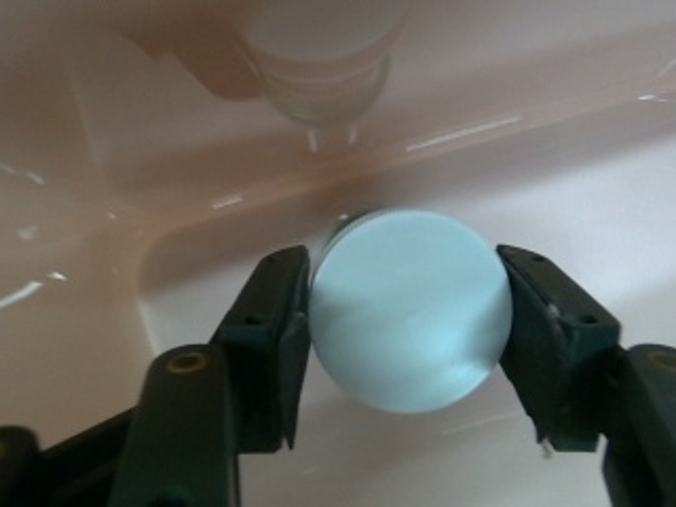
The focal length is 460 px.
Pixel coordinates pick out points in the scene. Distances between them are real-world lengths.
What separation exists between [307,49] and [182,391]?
106 mm

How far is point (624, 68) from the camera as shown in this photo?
0.137 meters

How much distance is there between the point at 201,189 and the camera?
0.138m

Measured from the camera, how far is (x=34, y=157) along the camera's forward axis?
0.446 ft

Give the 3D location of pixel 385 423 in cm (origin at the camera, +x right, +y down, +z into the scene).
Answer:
(1.5, 5.5, 14.7)

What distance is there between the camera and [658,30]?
135 mm

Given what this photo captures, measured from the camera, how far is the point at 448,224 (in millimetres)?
90

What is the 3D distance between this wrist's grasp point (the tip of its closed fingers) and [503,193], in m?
0.054

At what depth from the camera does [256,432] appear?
78mm

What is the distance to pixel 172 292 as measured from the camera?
141 mm

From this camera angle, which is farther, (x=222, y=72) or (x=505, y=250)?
(x=222, y=72)

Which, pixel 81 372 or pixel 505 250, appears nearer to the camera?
pixel 505 250

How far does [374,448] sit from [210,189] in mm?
97

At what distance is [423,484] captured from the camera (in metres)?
0.150

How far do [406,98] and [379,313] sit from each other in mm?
75

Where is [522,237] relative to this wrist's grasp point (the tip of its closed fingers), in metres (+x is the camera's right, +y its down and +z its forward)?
(0.044, -0.013, 0.030)

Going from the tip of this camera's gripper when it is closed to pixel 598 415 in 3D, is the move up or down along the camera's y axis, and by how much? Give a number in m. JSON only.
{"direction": "down", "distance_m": 0.019}

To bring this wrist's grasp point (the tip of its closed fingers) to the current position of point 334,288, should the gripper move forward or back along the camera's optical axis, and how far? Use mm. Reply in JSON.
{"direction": "back", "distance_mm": 22}

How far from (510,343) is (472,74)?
0.276ft

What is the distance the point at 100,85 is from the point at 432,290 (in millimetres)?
112

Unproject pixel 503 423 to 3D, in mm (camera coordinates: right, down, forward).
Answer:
(55, 56, 149)

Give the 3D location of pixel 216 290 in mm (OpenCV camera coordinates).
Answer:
(-37, 11, 141)

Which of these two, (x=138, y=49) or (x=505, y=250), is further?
(x=138, y=49)

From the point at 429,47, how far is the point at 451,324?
0.087 m

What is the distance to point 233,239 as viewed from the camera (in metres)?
0.140
